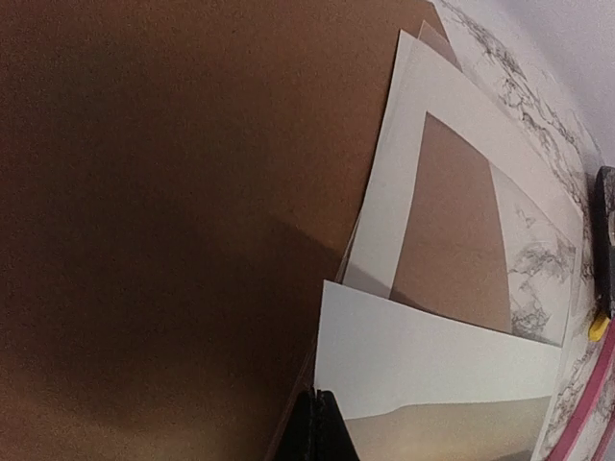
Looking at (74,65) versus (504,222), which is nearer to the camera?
(74,65)

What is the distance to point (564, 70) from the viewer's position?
0.290m

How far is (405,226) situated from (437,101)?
0.276ft

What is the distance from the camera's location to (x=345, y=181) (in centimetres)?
13.9

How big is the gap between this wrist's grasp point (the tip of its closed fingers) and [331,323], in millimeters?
42

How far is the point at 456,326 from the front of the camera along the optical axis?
0.167 metres

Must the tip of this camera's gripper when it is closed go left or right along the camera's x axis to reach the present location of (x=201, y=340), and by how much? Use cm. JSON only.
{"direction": "left", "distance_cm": 4.2}

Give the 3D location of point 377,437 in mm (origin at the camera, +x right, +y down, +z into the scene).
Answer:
(32, 100, 138)

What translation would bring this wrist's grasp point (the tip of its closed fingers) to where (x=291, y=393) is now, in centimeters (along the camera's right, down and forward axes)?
(-1.0, 1.1, 3.0)

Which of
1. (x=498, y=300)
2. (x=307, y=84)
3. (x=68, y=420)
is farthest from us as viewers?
(x=498, y=300)

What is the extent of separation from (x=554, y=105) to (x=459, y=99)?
0.204 m

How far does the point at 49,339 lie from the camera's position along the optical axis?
8.5cm

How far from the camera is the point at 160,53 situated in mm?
107

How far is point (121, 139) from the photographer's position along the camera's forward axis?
10.0 centimetres

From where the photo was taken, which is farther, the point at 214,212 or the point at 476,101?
the point at 476,101

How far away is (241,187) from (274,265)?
3.2cm

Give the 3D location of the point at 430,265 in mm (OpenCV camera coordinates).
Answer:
(60, 15, 159)

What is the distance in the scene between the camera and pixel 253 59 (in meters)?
0.124

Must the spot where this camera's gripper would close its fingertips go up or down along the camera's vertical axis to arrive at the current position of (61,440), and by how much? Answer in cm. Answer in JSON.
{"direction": "down", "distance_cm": 2.5}

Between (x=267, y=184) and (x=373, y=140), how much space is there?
0.058 meters

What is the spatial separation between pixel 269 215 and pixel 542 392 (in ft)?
0.976

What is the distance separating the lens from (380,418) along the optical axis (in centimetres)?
13.9

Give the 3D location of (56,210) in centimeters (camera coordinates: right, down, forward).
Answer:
(-9.0, -0.9, 8.9)

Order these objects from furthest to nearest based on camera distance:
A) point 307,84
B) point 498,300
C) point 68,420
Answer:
point 498,300 → point 307,84 → point 68,420

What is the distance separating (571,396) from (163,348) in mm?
429

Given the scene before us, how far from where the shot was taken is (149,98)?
0.105m
